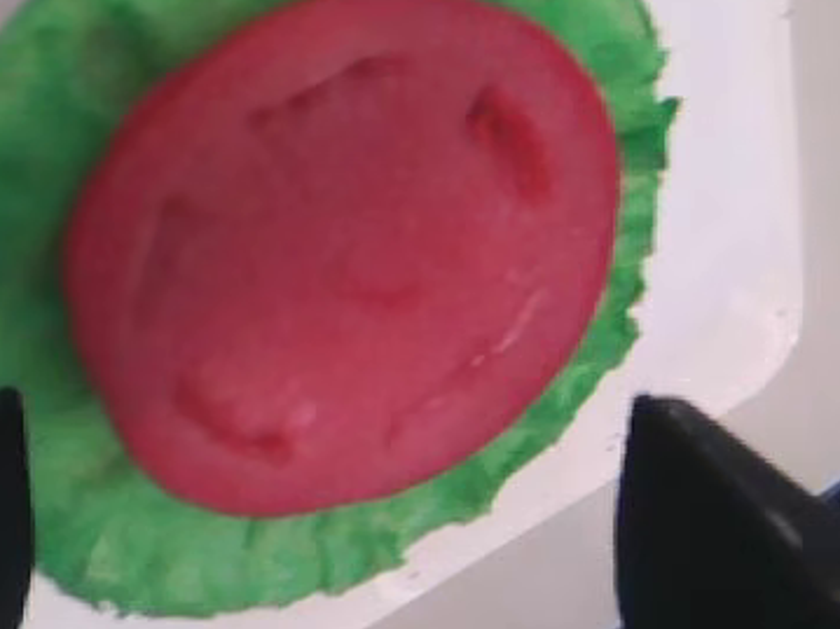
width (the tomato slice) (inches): 3.2
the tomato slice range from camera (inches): 5.9
